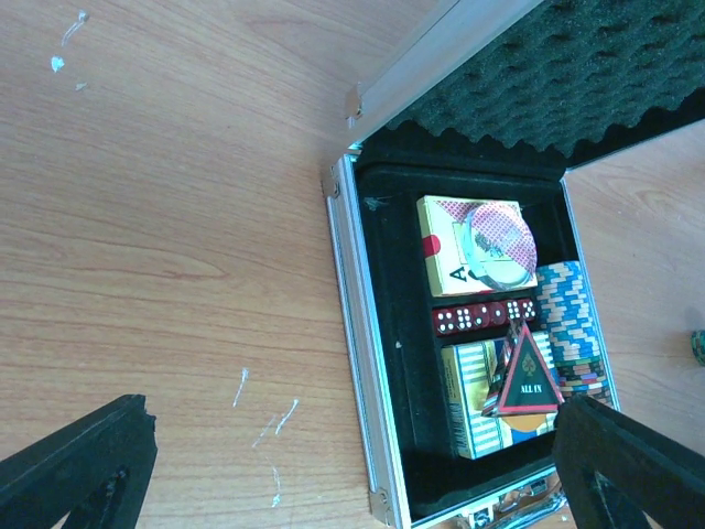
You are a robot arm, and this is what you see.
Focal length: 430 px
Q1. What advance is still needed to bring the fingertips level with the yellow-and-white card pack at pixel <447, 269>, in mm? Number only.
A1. 174

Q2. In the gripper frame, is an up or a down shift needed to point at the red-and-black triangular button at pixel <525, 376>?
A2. down

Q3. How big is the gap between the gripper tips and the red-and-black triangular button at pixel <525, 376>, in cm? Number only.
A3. 20.3

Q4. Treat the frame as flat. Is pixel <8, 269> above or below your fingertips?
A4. above

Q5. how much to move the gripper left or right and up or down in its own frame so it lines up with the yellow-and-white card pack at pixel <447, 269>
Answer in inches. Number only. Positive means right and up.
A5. (+2.3, -1.7)

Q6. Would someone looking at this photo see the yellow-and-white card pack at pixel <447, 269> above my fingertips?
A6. yes

